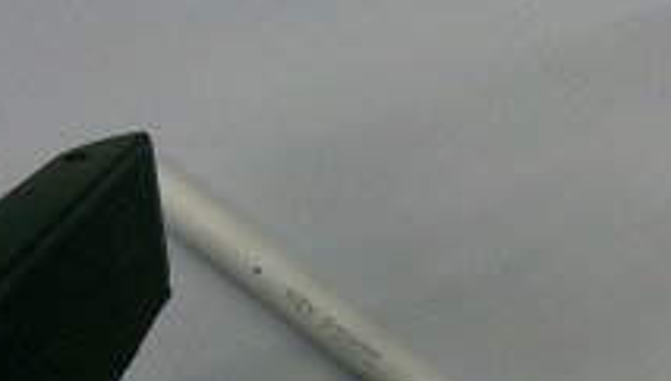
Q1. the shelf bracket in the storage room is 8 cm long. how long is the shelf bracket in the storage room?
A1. the shelf bracket is 8 cm long.

Q2. If you stretched a string from the spot at (105, 272) straight to the pen seen at (363, 347), how long would it be? Tell me briefly.
A2. 10.0 centimetres

Q3. What's farther from the viewpoint: the spot at (310, 7) or the spot at (212, 310)? Answer in a sentence.
A3. The spot at (310, 7), it's more distant.

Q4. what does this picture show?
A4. a white pen or marker with printed lettering lies on a plain greyish surface, with a black gripper finger at the left edge.

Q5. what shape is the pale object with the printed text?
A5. it's a long, thin cylinder.

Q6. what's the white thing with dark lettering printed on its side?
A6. it looks like a white pen or marker.

